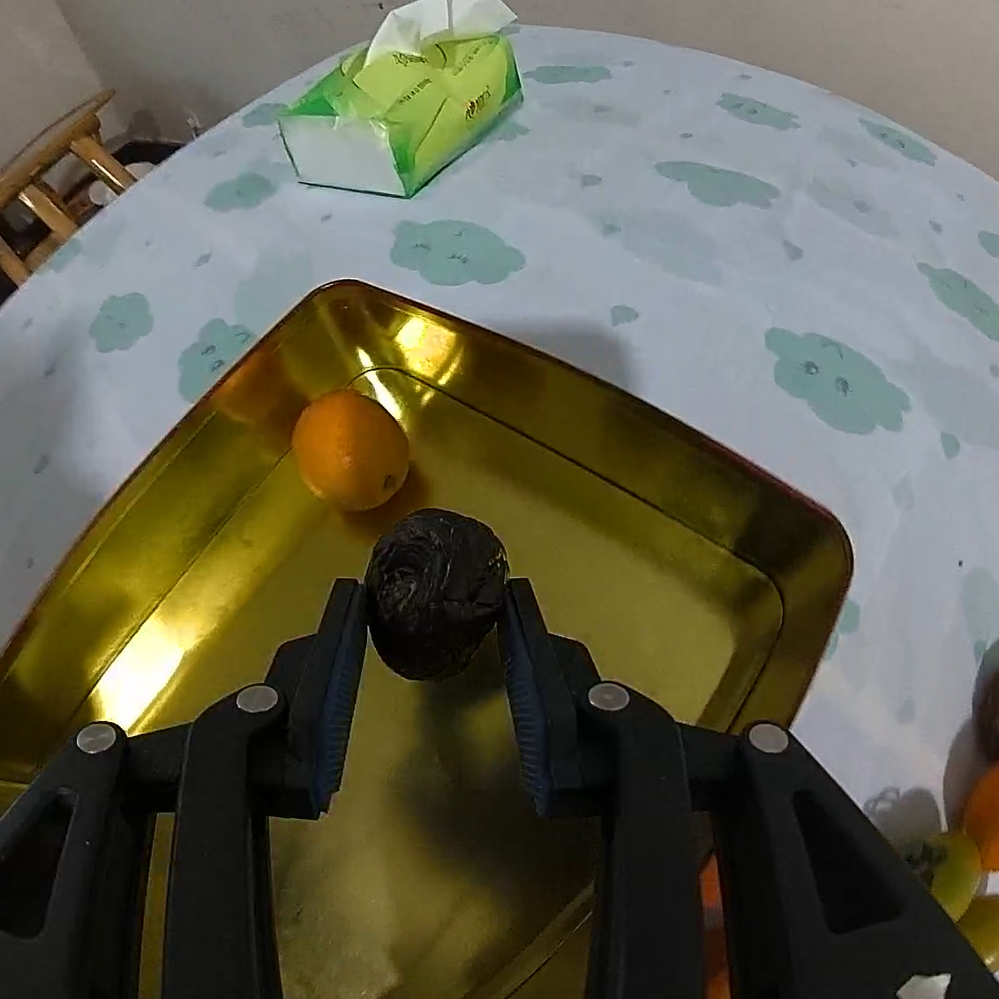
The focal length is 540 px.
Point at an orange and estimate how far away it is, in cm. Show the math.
Position in the image: (349, 448)
Edge pixels: (306, 407), (393, 495)
Apparent size = √((393 − 306)² + (495 − 407)²) = 124 px
Real size ≈ 3.9 cm
Depth = focal length × real size ÷ apparent size = 540 × 3.9 ÷ 124 = 17.0 cm
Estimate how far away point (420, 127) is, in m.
0.25
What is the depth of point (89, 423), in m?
0.24
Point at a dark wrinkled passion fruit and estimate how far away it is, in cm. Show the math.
Position in the image: (437, 572)
Edge pixels: (404, 676), (458, 514)
Apparent size = √((458 − 404)² + (676 − 514)²) = 171 px
Real size ≈ 3.9 cm
Depth = focal length × real size ÷ apparent size = 540 × 3.9 ÷ 171 = 12.3 cm
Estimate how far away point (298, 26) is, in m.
0.88
